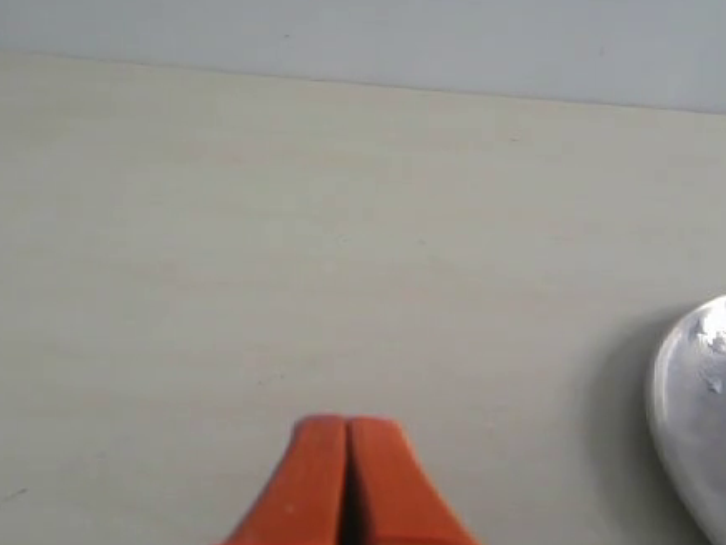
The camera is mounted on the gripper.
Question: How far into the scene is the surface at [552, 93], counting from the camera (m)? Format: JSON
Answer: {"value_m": 0.677}

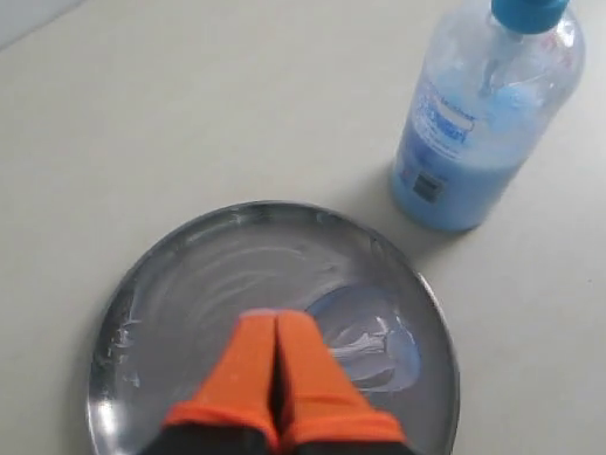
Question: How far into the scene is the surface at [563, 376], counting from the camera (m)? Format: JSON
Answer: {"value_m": 0.423}

